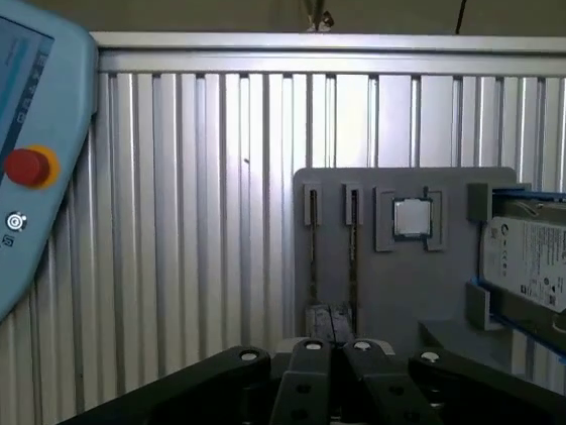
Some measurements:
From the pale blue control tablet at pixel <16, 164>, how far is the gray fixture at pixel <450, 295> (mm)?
approx. 389 millimeters

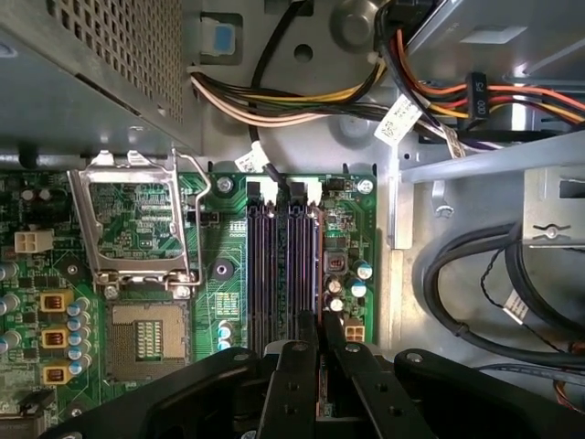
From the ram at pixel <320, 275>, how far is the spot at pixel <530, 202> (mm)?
approx. 97 millimeters

